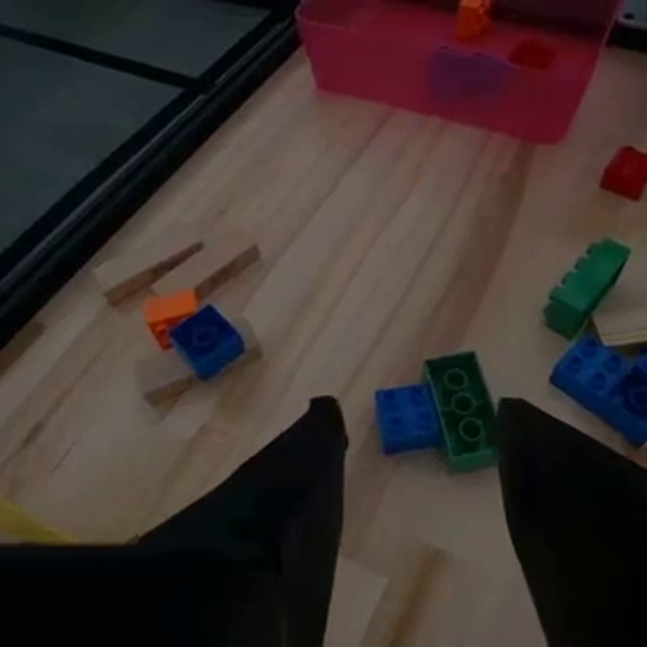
<question>What forward distance along the tool axis separates the fingertips from the wooden block at (123, 275)? A rough figure will do.</question>
<answer>29 cm</answer>
<question>Fingertips: closer than 9 cm to the small blue brick at (407, 419)? (Y/N)</question>
<answer>N</answer>
<question>fingertips to the green brick at (453, 376), forward component along the gripper's pointing direction only? A rough figure will do.</question>
<answer>21 cm</answer>
